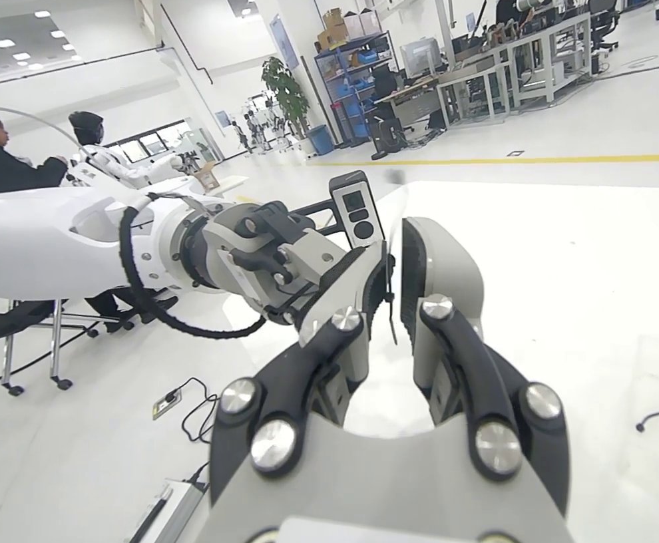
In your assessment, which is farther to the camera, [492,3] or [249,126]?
[249,126]

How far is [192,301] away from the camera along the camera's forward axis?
2.54 metres

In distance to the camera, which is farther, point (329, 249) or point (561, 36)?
point (561, 36)

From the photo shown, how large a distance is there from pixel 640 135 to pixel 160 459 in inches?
129.27

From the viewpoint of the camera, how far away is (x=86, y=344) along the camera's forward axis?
8.972 feet

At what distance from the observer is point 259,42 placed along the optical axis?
236.88 inches

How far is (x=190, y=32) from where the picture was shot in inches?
228.31

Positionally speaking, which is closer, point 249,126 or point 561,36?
point 561,36

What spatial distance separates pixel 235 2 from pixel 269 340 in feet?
25.22

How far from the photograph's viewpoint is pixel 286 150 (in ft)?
19.58

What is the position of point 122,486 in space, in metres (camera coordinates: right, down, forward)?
(-0.732, 0.778, 1.395)

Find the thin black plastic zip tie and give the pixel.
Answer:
(392, 305)

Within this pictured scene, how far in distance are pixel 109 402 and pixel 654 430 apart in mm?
2255

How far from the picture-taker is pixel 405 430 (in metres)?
0.29

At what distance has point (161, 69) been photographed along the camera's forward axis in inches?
239.77

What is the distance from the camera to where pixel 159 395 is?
5.746 ft

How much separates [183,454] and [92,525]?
0.31 m

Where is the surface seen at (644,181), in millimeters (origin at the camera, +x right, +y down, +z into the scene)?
(1765, -494, 1294)
